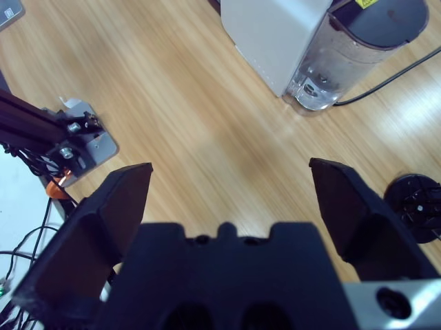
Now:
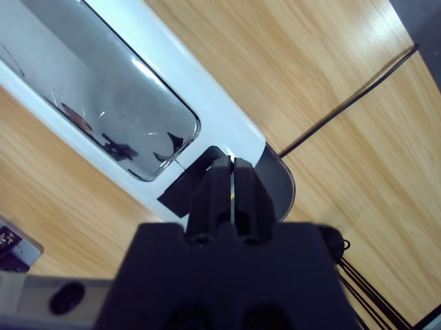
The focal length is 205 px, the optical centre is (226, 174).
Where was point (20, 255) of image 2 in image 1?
[93, 150]
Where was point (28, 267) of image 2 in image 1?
[95, 165]
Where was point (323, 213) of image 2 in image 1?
[420, 162]
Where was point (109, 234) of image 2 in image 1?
[189, 145]
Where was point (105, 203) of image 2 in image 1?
[194, 113]
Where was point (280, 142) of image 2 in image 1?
[368, 81]
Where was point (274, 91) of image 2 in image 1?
hidden
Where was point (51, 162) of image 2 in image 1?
[161, 70]
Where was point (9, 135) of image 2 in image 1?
[135, 45]
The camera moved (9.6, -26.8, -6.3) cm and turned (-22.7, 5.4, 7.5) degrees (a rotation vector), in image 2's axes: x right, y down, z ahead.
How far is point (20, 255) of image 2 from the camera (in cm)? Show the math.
Same point in image 1: (93, 150)
Lens distortion: too large to triangulate
Depth by eye ≈ 33.6 cm
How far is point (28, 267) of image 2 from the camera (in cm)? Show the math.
Same point in image 1: (95, 165)
Lens distortion: too large to triangulate
Depth by eye ≈ 34.3 cm
